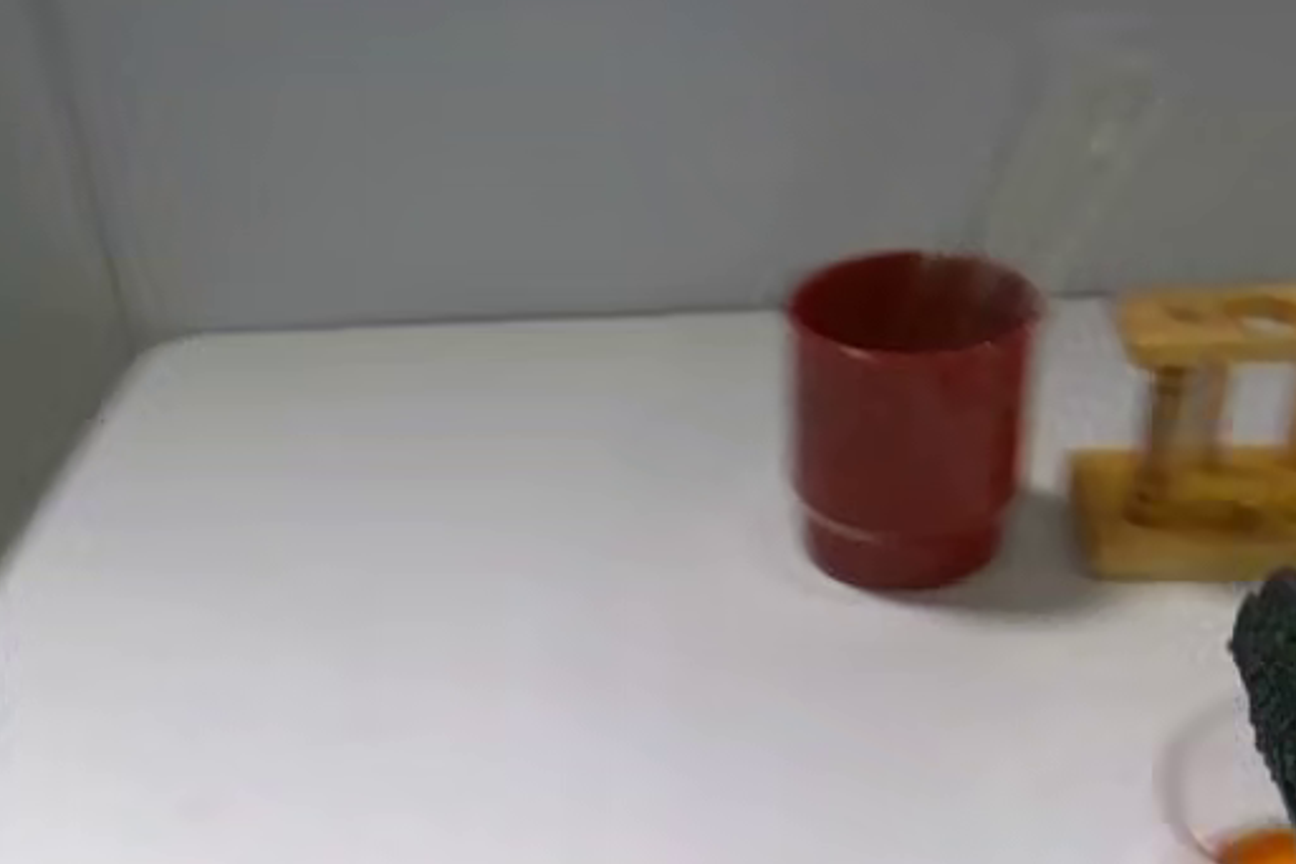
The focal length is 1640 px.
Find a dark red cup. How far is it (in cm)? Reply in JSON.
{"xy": [948, 445], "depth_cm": 50.2}
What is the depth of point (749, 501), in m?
0.59
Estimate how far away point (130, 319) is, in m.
0.79
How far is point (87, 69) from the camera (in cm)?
71.3
